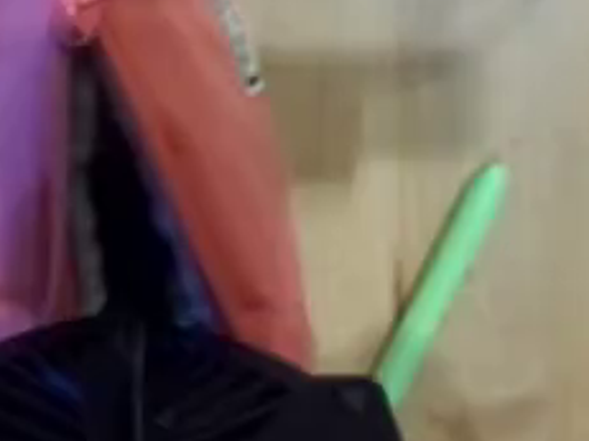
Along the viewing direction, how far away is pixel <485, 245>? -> Depth: 29.1 centimeters.
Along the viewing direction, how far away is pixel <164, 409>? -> Depth: 16.3 centimeters.
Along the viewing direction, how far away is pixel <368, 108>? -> Depth: 27.6 centimeters.
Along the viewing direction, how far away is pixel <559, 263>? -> Depth: 29.8 centimeters.
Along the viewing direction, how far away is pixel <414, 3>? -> Depth: 27.3 centimeters.
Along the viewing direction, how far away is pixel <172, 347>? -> Depth: 17.4 centimeters.
